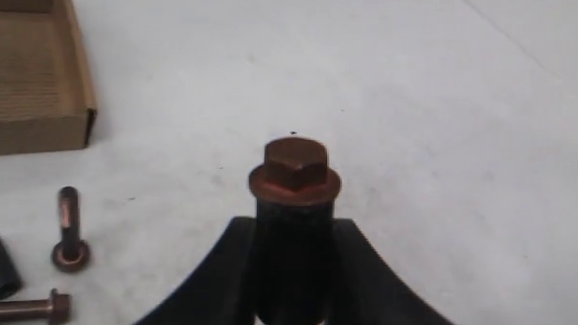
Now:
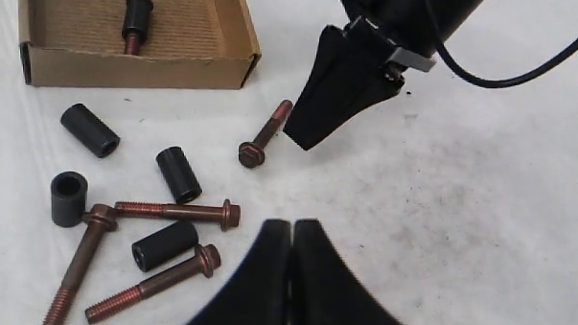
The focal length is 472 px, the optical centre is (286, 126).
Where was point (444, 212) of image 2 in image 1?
hidden
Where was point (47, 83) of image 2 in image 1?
out of view
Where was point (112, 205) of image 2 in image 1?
out of view
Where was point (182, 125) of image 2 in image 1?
[8, 201]
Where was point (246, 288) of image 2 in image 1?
on the gripper
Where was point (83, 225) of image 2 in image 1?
out of view
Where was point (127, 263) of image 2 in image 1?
out of view
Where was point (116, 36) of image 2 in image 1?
out of view
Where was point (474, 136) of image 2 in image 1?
[361, 172]
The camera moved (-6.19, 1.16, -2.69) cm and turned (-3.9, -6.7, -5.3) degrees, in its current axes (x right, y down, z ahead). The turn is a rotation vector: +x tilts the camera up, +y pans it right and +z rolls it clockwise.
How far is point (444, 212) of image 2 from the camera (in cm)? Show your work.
In image 1: hidden, so can't triangulate
Estimated depth ≈ 37.4 cm
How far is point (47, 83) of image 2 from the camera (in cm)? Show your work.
In image 1: out of view, so can't triangulate
Estimated depth ≈ 31.1 cm
